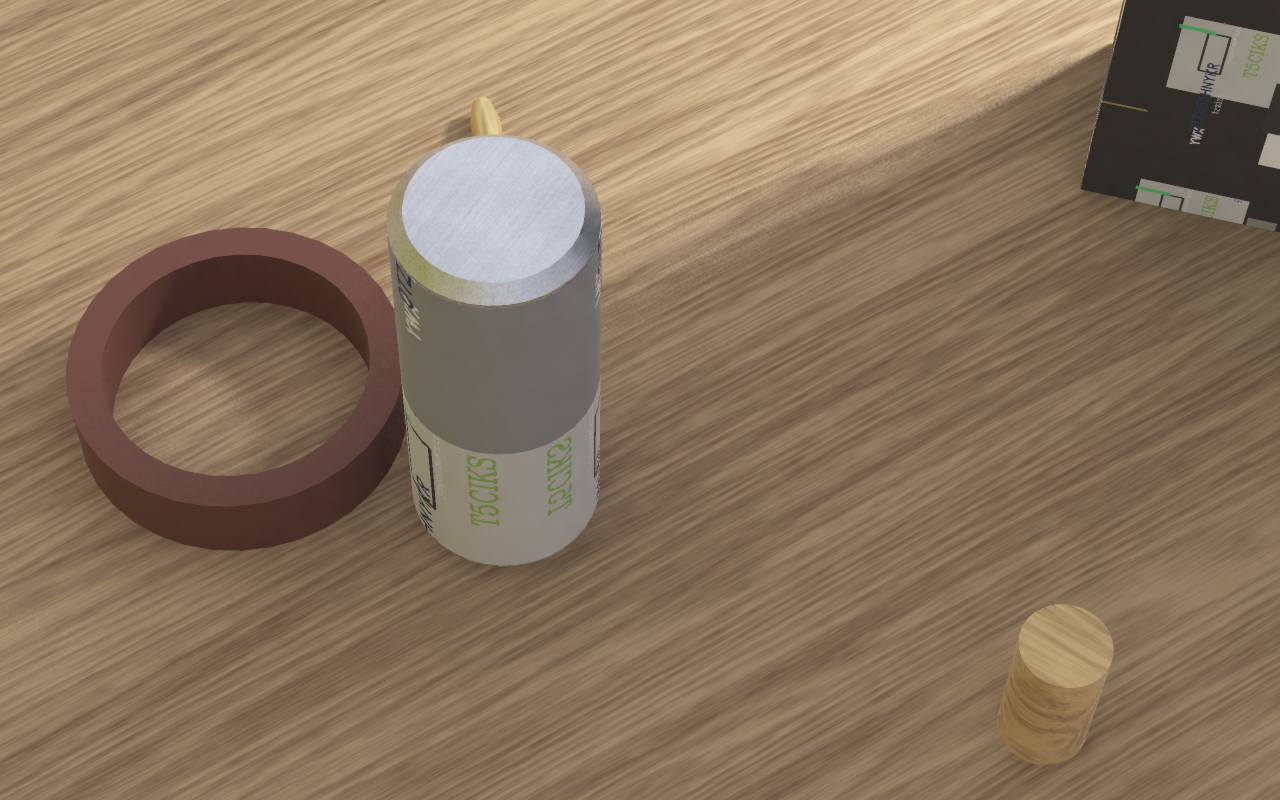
<question>Work out how far the roll of tape is from the camera's viewpoint.</question>
<answer>Approximately 817 millimetres.</answer>
<question>Measure the width of the can at (499, 345) from the image.</question>
<answer>Looks like 52 millimetres.</answer>
<question>Could you tell me whether the cylinder at (1054, 684) would fit into a gap 40 millimetres wide?</question>
<answer>yes</answer>
<question>Please report the distance between the lens and the cylinder at (1054, 684).</question>
<answer>Around 712 millimetres.</answer>
